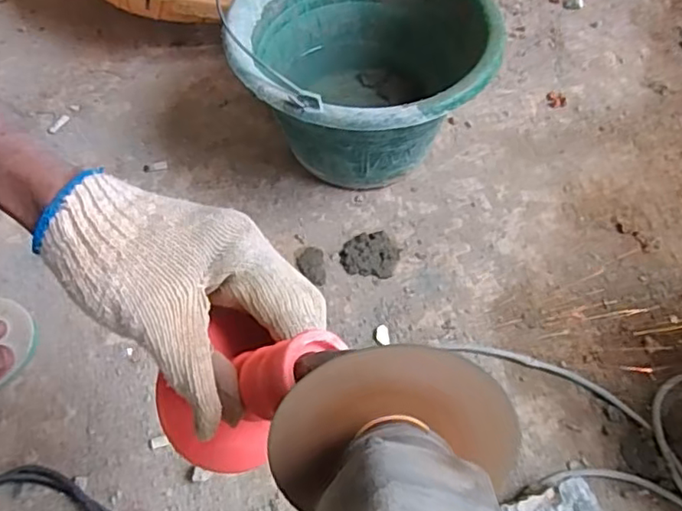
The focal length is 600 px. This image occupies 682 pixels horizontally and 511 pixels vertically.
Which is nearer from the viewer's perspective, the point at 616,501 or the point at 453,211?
the point at 616,501

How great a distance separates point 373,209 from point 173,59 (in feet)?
1.127

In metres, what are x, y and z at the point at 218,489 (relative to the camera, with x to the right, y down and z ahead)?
(-0.105, 0.197, 0.525)

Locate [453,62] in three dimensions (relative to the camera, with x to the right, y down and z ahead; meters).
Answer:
(0.118, -0.205, 0.634)

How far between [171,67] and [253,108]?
0.133 metres

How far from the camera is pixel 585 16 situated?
81.8cm

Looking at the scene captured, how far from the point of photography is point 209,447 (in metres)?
0.303

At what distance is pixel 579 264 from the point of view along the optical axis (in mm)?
641

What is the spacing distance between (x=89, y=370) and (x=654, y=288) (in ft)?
1.830

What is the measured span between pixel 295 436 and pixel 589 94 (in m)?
0.675

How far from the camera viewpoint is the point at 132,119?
27.99 inches

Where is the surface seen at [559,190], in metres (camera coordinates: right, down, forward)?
(0.242, -0.074, 0.685)

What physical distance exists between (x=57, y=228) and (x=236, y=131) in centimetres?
45.3

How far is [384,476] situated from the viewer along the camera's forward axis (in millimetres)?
185

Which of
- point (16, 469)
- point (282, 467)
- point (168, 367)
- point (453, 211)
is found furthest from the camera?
point (453, 211)

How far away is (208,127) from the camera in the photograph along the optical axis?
2.339 ft

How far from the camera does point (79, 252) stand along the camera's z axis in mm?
279

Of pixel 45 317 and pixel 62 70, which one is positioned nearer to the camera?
pixel 45 317

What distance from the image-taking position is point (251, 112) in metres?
0.729

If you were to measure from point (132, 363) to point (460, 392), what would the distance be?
0.430m

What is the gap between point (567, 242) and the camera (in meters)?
0.655

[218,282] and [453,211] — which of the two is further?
[453,211]

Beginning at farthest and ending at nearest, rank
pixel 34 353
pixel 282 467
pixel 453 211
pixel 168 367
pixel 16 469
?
pixel 453 211
pixel 34 353
pixel 16 469
pixel 168 367
pixel 282 467
